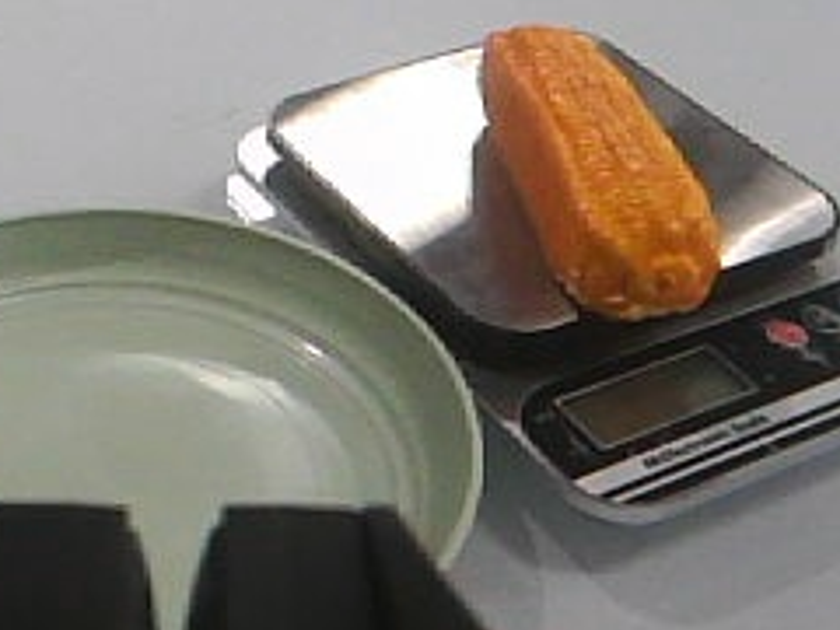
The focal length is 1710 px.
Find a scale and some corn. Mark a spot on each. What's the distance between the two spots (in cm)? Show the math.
Scale: pixel (656, 414), depth ≈ 46.5 cm
Corn: pixel (617, 211), depth ≈ 45.7 cm
Offset across the image ≈ 5.6 cm
Depth offset = 46.5 - 45.7 = 0.8 cm
Total distance = √(offset across the image² + depth offset²) = √(5.6² + 0.8²) = 5.7 cm
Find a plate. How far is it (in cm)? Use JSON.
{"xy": [176, 369], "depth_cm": 50.8}
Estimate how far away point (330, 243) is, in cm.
53.2
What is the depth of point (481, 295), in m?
0.485
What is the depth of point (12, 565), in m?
0.104
